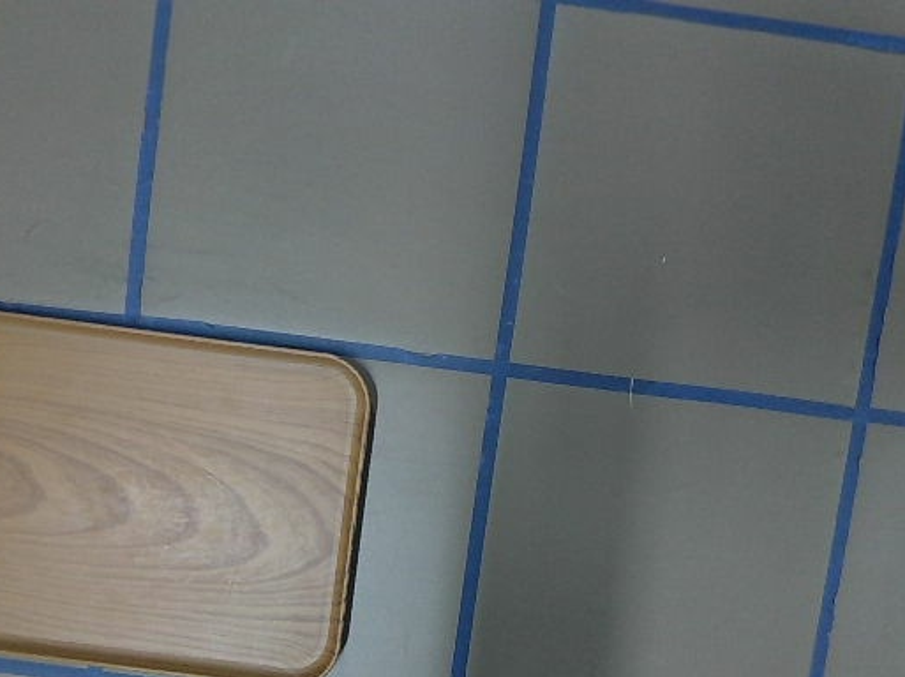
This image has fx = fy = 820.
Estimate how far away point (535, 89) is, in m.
0.525
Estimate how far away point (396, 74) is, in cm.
52.3
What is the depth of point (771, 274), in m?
0.535
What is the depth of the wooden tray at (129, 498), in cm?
54.6
